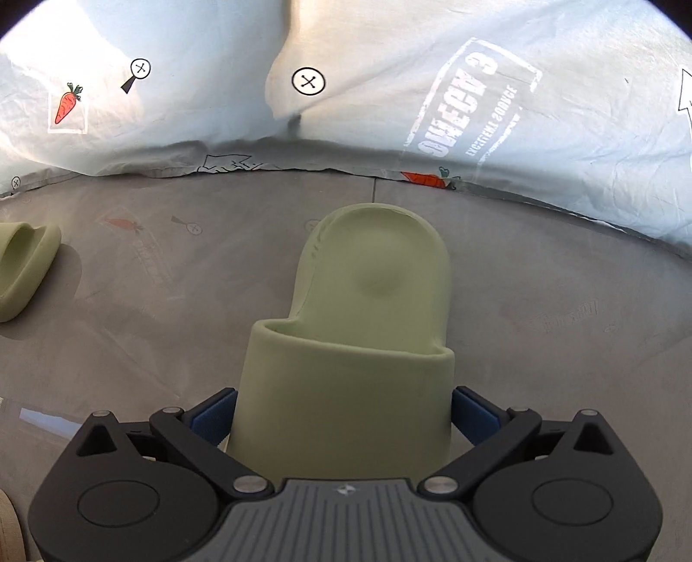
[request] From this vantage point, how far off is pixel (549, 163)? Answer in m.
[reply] 0.250
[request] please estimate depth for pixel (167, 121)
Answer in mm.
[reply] 267
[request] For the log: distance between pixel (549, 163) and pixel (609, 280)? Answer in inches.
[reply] 5.3
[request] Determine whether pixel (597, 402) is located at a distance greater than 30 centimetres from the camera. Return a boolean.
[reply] false
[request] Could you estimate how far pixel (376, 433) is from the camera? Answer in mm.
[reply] 95
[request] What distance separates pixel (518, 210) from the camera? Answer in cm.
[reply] 28.3
